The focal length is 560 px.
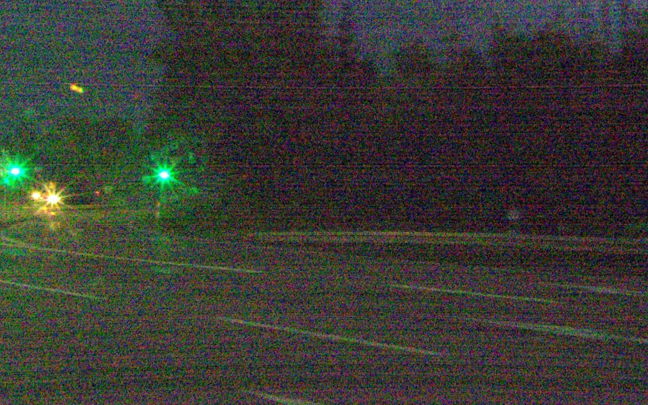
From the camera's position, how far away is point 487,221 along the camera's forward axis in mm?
18005

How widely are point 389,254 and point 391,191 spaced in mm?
5392

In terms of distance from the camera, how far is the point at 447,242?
1430 cm

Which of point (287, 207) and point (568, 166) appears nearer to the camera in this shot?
point (568, 166)

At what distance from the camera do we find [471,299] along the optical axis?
844 centimetres

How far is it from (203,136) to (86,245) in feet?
29.4

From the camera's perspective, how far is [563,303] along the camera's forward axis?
8.00m

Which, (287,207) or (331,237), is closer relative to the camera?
(331,237)

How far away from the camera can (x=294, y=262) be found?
1335 cm

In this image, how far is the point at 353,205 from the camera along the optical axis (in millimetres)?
21628

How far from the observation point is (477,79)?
17508mm

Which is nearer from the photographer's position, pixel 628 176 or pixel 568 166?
pixel 628 176

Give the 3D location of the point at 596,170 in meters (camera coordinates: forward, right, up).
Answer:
(15.25, 7.74, 0.86)

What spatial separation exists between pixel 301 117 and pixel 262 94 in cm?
482

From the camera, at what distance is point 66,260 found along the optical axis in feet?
45.8

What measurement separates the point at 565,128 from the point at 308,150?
36.0ft

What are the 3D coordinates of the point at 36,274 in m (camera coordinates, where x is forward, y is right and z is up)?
(11.48, -5.53, -1.34)

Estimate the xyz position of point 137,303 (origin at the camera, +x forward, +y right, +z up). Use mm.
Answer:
(8266, -2634, -1385)

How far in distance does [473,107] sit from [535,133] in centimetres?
229

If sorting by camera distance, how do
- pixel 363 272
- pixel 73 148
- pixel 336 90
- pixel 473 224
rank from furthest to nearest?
pixel 73 148
pixel 336 90
pixel 473 224
pixel 363 272

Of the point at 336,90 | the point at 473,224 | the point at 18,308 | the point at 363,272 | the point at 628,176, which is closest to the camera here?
the point at 18,308

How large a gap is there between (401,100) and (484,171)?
483cm

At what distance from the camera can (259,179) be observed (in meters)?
26.4
